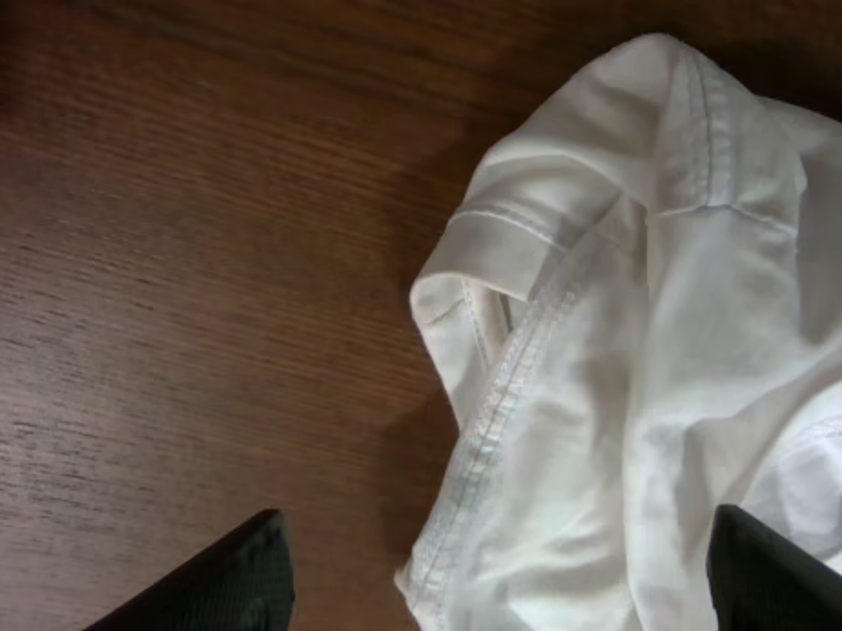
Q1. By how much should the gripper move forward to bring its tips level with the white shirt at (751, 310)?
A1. 2.1 inches

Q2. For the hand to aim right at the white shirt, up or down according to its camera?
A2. Up

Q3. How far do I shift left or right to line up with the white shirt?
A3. Right 2.3 inches

